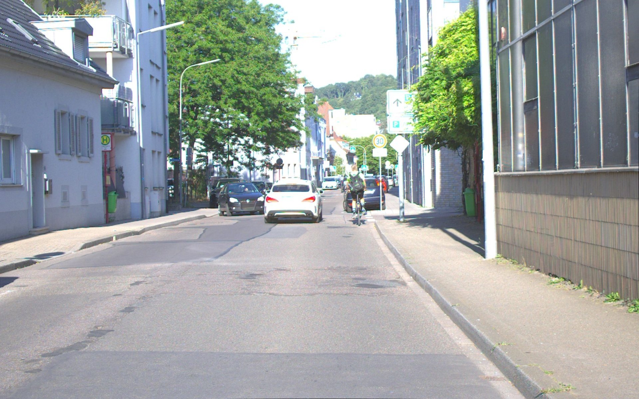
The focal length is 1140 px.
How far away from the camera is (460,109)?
22.5 metres

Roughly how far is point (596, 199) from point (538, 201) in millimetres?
3008

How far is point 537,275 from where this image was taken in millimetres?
15234

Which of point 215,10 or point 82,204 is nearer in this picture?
point 82,204

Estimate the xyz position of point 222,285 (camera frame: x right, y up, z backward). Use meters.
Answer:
(-1.36, -1.28, -16.32)

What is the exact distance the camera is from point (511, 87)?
18.2m

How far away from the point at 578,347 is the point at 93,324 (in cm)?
537

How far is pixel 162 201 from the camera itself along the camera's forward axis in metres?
46.4

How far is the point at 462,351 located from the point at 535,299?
2839 mm

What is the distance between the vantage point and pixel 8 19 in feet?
98.7

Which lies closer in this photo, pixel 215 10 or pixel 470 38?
pixel 470 38

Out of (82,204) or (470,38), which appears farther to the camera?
(82,204)

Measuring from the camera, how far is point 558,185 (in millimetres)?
14491

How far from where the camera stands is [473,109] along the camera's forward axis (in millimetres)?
22436

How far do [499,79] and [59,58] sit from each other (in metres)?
13.9

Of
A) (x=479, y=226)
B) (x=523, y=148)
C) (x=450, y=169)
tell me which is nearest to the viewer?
(x=523, y=148)

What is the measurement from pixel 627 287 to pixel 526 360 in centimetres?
293

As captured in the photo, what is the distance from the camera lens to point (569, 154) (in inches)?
565

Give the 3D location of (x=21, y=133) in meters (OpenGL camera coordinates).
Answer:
(-7.39, 1.55, -28.49)

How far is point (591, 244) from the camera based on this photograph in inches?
506

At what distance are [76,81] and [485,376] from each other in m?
26.4

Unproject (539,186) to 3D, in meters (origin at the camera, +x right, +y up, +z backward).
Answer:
(3.05, 0.13, -15.63)

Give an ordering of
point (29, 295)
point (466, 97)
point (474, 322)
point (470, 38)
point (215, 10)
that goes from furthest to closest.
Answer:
point (215, 10), point (470, 38), point (466, 97), point (29, 295), point (474, 322)
